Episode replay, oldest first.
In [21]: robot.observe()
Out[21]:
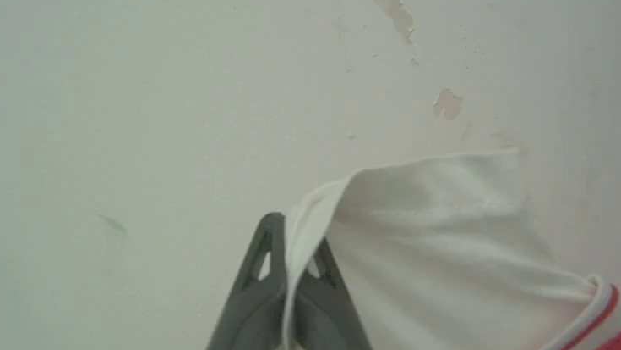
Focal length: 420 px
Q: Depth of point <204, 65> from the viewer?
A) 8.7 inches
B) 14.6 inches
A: A)
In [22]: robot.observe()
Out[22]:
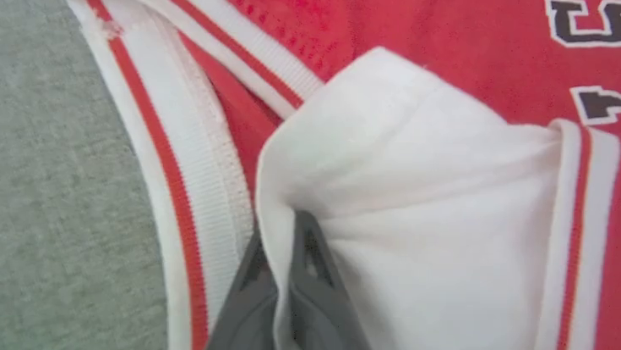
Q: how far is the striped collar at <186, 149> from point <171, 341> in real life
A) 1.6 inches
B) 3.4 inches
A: A)
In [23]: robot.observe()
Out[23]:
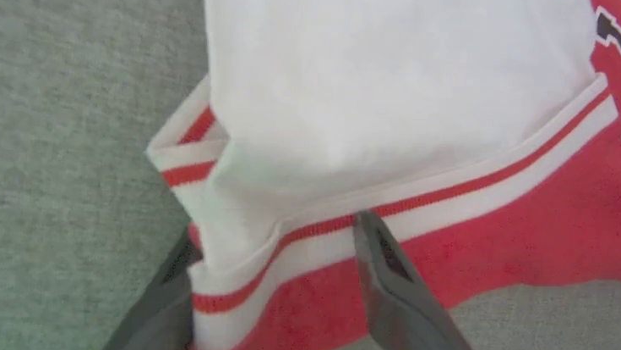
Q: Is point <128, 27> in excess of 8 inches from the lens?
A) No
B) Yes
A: A)
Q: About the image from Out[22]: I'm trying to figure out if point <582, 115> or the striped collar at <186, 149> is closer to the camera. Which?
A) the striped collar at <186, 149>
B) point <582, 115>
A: A)
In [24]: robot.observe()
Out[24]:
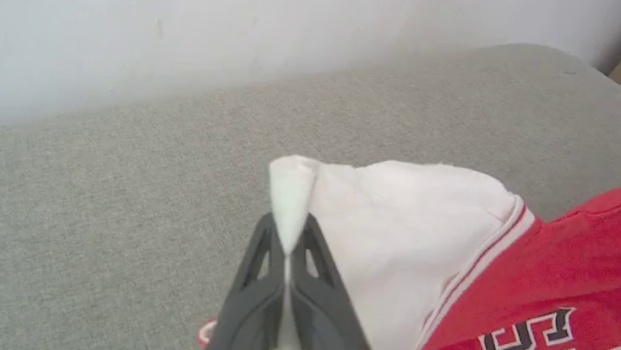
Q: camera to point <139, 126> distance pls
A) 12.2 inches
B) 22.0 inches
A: A)
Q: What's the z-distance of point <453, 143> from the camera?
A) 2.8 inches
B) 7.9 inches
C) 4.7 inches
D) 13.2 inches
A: D)
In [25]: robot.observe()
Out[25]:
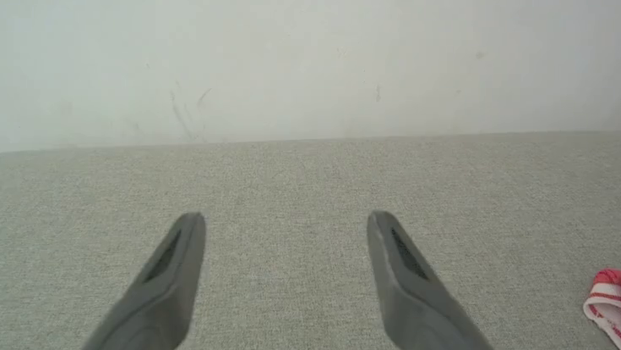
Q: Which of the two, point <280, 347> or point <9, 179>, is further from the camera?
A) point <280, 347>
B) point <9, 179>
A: B)
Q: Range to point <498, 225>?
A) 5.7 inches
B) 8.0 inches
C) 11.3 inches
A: C)
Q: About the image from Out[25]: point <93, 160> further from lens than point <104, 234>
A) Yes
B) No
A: A)
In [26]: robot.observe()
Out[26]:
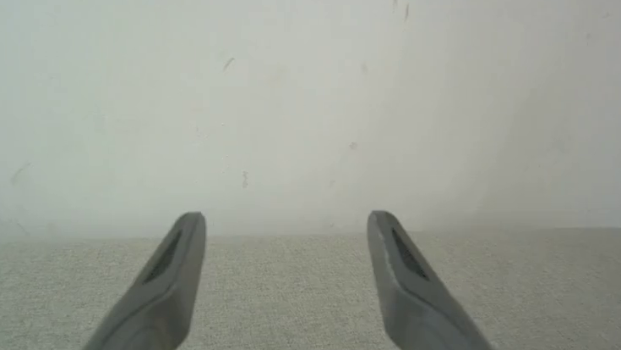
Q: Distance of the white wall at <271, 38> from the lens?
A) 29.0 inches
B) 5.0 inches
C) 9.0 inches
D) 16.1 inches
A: D)
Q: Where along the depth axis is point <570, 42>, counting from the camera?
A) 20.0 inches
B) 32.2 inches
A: A)
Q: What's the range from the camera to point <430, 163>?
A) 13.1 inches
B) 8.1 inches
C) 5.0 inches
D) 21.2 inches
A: D)
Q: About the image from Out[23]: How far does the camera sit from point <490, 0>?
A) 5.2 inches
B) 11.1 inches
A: A)
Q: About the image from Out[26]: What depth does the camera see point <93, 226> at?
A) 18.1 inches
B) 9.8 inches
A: A)
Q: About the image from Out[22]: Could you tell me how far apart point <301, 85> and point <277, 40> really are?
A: 0.5 inches
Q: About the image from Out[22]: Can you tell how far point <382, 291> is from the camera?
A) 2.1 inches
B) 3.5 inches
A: B)
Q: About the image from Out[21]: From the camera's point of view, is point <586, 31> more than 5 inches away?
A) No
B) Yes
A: B)
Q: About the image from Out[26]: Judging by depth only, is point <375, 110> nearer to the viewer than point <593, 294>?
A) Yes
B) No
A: B)
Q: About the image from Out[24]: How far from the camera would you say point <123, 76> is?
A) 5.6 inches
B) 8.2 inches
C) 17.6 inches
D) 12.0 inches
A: C)
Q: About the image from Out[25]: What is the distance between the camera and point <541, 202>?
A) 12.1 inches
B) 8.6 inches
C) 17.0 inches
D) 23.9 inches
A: A)
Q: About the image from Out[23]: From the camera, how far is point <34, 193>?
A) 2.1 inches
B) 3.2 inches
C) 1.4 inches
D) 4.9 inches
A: B)
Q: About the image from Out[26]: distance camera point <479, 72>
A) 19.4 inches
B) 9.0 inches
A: A)
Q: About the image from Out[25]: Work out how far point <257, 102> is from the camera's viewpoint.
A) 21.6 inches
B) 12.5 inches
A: A)
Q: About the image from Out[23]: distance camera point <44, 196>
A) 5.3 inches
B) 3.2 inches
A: B)
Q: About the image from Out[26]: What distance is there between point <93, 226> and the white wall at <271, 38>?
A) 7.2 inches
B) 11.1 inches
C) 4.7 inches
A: B)
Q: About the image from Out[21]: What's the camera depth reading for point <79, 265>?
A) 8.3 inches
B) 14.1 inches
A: A)
